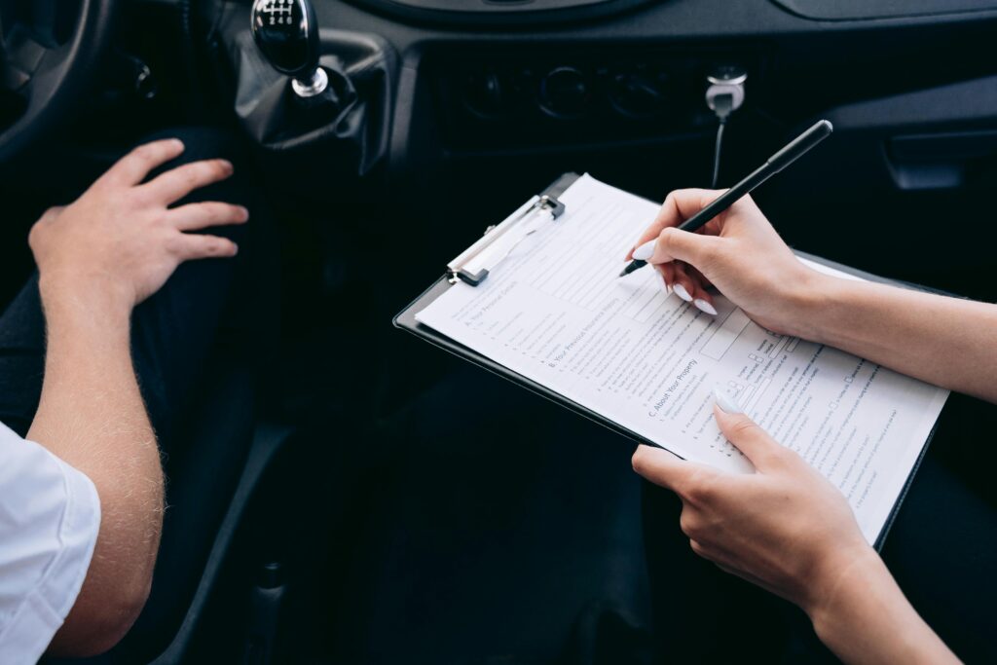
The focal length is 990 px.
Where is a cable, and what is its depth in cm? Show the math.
Pixel: (721, 117)
Endpoints: (714, 189), (723, 92)
Apparent size = √((723 − 714)² + (189 − 92)²) = 97 px
Actual size ≈ 7.4 cm
Distance = focal length × actual size / apparent size = 990 × 7.4 / 97 = 75.5 cm
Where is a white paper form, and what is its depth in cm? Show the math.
Pixel: (683, 358)
Endpoints: (456, 286), (914, 458)
Apparent size = √((914 − 456)² + (458 − 286)²) = 489 px
Actual size ≈ 27.8 cm
Distance = focal length × actual size / apparent size = 990 × 27.8 / 489 = 56.3 cm
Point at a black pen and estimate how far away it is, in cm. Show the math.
Pixel: (751, 181)
Endpoints: (619, 276), (830, 124)
Apparent size = √((830 − 619)² + (276 − 124)²) = 260 px
Actual size ≈ 14.7 cm
Distance = focal length × actual size / apparent size = 990 × 14.7 / 260 = 56.0 cm
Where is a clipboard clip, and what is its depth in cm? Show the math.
Pixel: (497, 249)
Endpoints: (450, 281), (555, 199)
Apparent size = √((555 − 450)² + (281 − 199)²) = 133 px
Actual size ≈ 8.3 cm
Distance = focal length × actual size / apparent size = 990 × 8.3 / 133 = 61.8 cm
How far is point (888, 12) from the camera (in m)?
0.71
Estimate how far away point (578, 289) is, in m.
0.60
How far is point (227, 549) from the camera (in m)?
0.71
